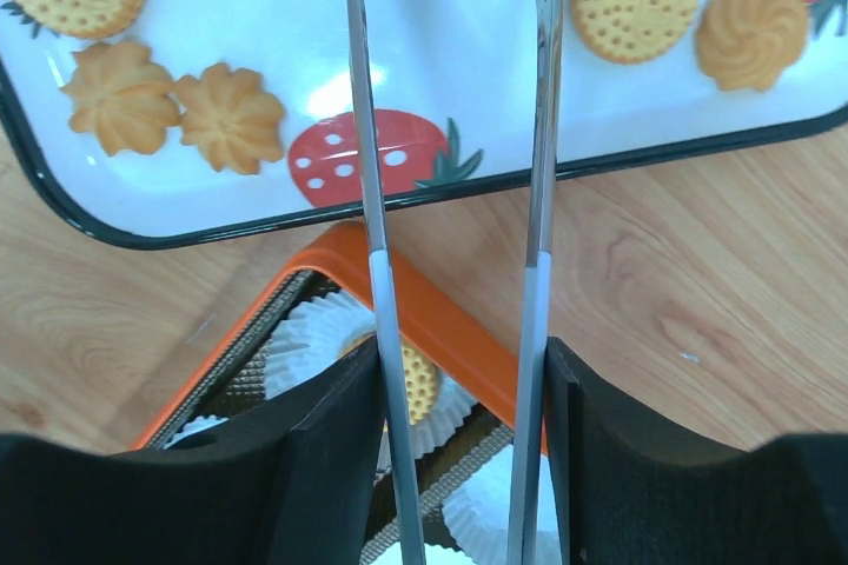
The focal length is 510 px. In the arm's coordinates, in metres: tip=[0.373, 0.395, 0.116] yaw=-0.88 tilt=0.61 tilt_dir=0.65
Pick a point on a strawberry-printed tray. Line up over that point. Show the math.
Strawberry-printed tray: pixel (647, 112)
Going straight down, the gripper lands at: (468, 273)
Offset right in the picture ≈ 0.074 m
Offset up in the picture ≈ 0.070 m
Picture right, in the arm's axes = (cos(yaw), sin(yaw)) = (cos(-0.88), sin(-0.88)) = (0.637, -0.771)
Picture up, in the arm's axes = (-sin(yaw), cos(yaw)) = (0.771, 0.637)
Move = offset right × picture right + offset up × picture up = 0.074 × (0.637, -0.771) + 0.070 × (0.771, 0.637) = (0.101, -0.012) m
Target = tip + move = (0.373, 0.395) + (0.101, -0.012) = (0.474, 0.383) m
Distance to move = √(0.101² + (-0.012)²) = 0.102 m
Already lined up (within 0.02 m)? 0.102 ≥ 0.02, so no
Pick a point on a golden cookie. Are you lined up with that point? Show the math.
Golden cookie: pixel (752, 38)
Going straight down, the gripper lands at: (468, 273)
Offset right in the picture ≈ 0.108 m
Offset up in the picture ≈ 0.096 m
Picture right, in the arm's axes = (cos(yaw), sin(yaw)) = (cos(-0.88), sin(-0.88)) = (0.637, -0.771)
Picture up, in the arm's axes = (-sin(yaw), cos(yaw)) = (0.771, 0.637)
Move = offset right × picture right + offset up × picture up = 0.108 × (0.637, -0.771) + 0.096 × (0.771, 0.637) = (0.143, -0.022) m
Target = tip + move = (0.373, 0.395) + (0.143, -0.022) = (0.516, 0.373) m
Distance to move = √(0.143² + (-0.022)²) = 0.145 m
Lined up (within 0.02 m)? 0.145 ≥ 0.02, so no
